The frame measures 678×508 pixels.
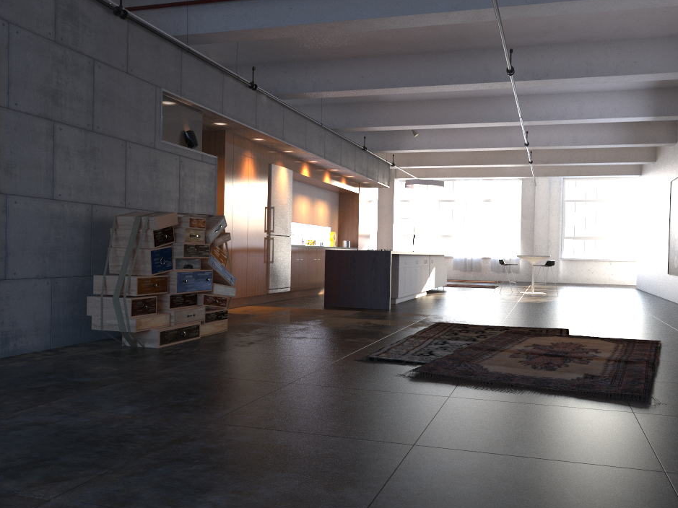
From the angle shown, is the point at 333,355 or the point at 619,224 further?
the point at 619,224

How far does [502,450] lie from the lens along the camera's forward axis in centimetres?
296

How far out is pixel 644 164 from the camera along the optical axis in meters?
18.6

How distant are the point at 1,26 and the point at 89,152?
133 centimetres

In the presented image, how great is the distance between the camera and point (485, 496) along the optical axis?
2398 millimetres

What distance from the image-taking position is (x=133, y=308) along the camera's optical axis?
5.78m

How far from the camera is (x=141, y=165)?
22.9 ft

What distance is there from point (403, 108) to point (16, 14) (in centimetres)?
843

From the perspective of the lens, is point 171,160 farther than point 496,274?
No

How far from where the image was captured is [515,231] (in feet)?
75.5

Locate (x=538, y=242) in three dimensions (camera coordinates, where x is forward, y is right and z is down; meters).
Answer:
(22.68, 7.14, -0.40)

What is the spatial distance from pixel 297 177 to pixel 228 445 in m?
10.4

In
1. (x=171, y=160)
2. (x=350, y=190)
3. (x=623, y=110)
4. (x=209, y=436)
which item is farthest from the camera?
(x=350, y=190)

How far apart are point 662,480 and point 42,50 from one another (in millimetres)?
5634

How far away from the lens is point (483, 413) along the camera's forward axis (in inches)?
144

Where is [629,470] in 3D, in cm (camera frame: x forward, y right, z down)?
(270, 125, 94)

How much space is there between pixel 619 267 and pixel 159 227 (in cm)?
1975

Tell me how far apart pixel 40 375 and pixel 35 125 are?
225 cm

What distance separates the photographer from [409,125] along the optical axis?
41.7 feet

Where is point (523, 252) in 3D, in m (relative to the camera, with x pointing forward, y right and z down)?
(22.96, 6.70, -0.07)

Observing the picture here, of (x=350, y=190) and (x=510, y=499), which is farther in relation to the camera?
(x=350, y=190)

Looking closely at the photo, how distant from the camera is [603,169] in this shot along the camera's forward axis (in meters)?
19.6

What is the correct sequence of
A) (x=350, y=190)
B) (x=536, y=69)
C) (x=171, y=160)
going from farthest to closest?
(x=350, y=190), (x=536, y=69), (x=171, y=160)
